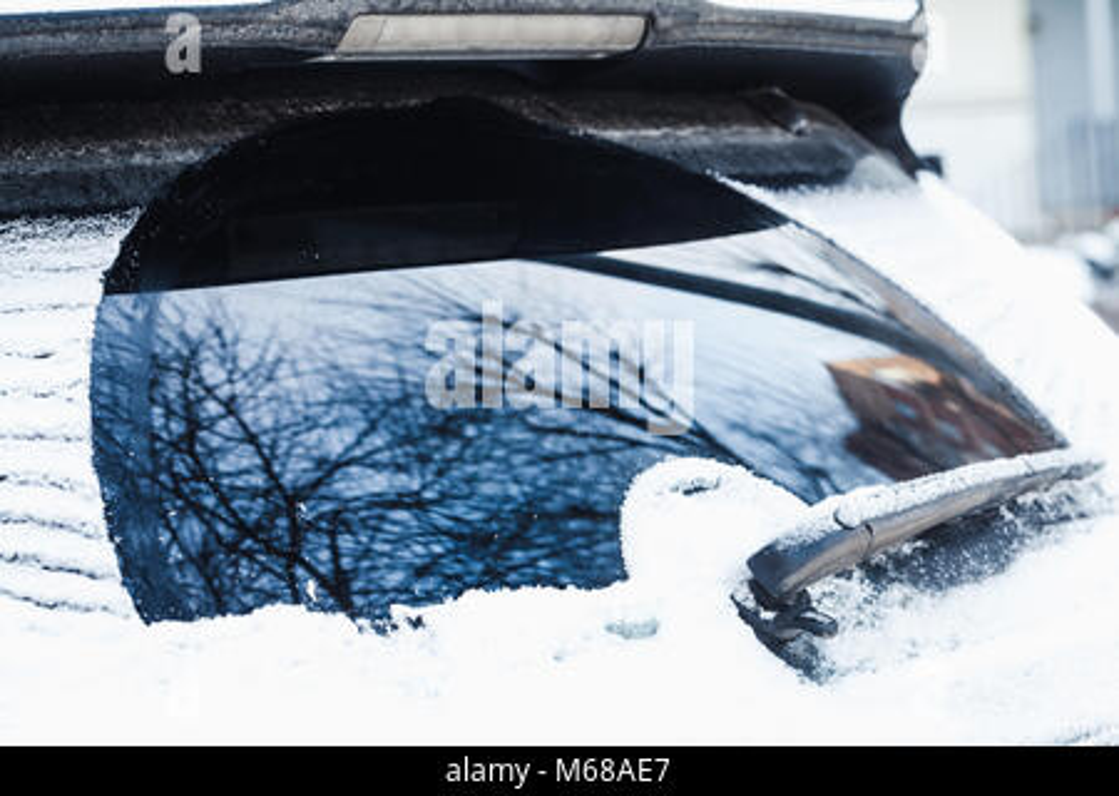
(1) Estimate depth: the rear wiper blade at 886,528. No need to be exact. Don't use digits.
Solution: six feet
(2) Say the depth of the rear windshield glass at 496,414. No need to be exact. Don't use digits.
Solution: six feet
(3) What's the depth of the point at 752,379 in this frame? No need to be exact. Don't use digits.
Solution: seven feet
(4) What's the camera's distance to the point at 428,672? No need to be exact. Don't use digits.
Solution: five feet
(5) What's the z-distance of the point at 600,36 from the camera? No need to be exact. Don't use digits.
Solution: seven feet
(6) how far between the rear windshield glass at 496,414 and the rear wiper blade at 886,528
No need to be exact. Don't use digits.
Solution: one foot
